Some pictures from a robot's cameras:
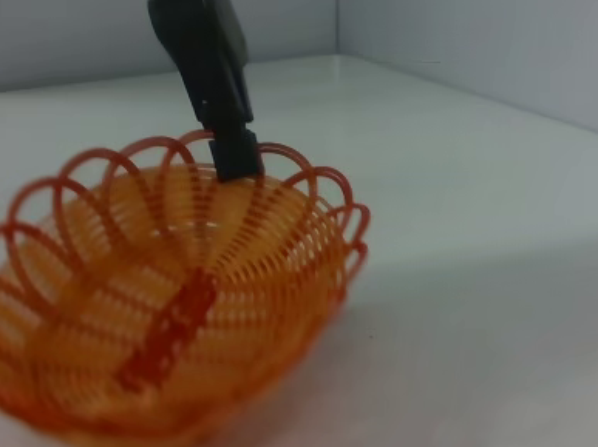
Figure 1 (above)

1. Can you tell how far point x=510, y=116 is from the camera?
28.5 inches
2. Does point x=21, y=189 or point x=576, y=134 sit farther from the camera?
point x=576, y=134
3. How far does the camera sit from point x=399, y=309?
16.5 inches
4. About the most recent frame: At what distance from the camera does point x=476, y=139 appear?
26.2 inches
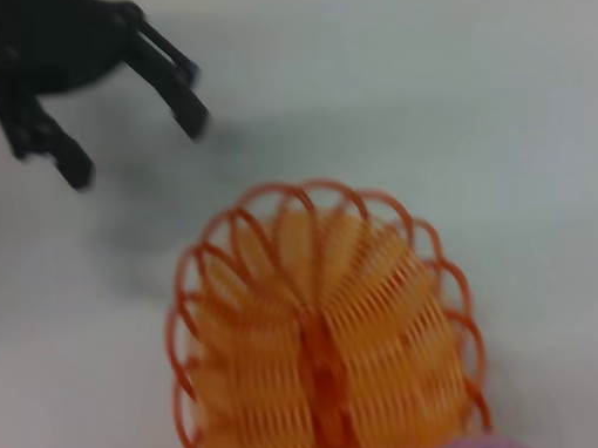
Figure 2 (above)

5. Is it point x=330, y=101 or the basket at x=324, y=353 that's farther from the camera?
point x=330, y=101
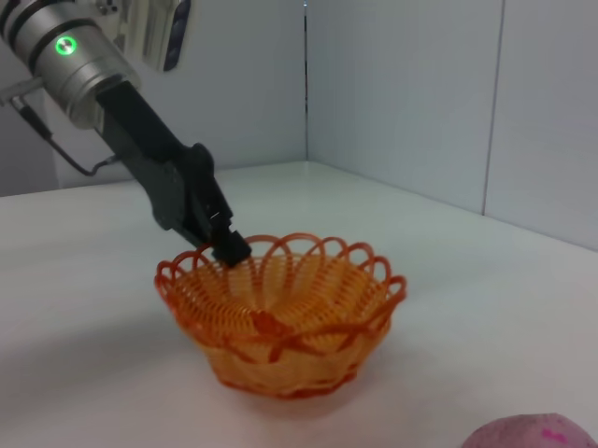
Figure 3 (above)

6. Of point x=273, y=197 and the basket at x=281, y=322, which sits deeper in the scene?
point x=273, y=197
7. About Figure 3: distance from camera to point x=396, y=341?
15.0 inches
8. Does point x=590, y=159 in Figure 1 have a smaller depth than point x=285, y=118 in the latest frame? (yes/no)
yes
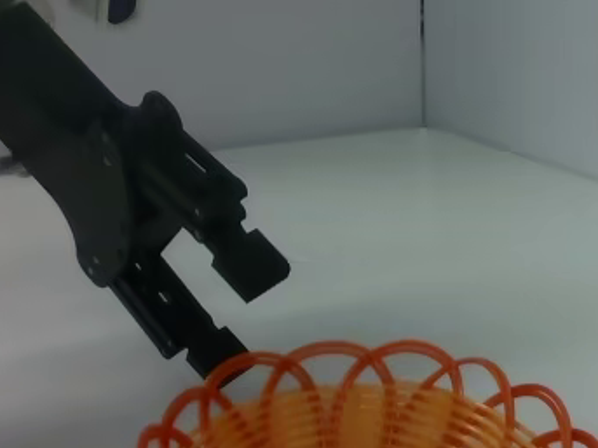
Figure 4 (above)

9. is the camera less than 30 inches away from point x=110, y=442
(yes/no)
yes
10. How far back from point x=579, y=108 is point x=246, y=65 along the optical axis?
5.6 inches
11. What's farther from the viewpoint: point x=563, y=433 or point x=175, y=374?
point x=175, y=374
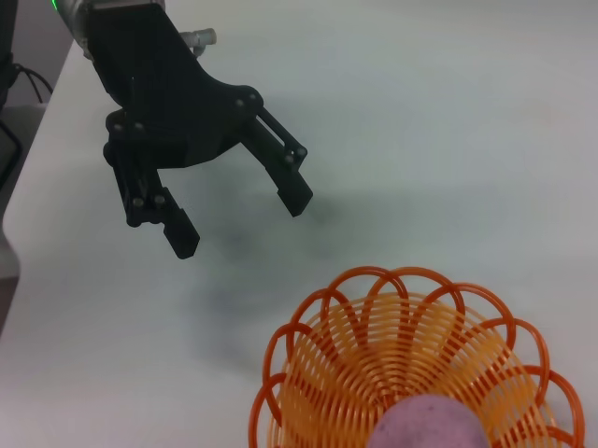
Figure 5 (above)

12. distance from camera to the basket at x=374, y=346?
10.9 inches
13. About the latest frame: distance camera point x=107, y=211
15.1 inches
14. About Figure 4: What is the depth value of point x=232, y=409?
14.1 inches
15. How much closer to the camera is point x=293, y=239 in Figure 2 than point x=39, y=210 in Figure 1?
7.5 inches
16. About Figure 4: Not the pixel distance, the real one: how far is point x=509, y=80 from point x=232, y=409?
21.6 inches
